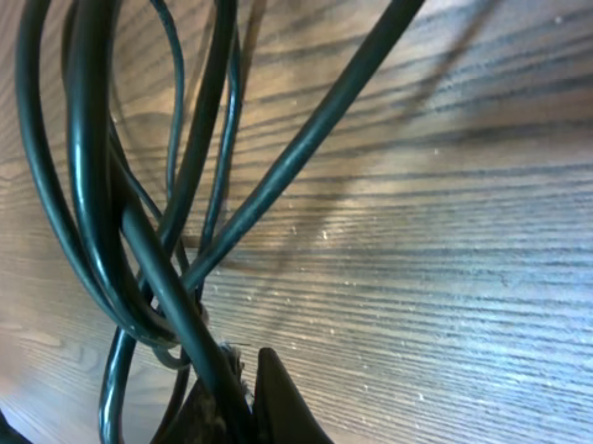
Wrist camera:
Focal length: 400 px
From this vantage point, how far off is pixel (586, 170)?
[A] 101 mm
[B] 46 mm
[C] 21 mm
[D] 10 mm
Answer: A
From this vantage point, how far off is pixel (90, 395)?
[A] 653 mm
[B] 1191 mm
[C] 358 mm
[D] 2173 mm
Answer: C
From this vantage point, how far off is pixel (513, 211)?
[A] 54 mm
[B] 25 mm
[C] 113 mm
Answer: C
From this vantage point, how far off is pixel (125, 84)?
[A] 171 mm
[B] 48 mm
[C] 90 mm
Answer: A
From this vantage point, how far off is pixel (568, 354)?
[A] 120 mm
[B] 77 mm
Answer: A
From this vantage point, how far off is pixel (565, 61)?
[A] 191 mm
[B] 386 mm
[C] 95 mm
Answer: C
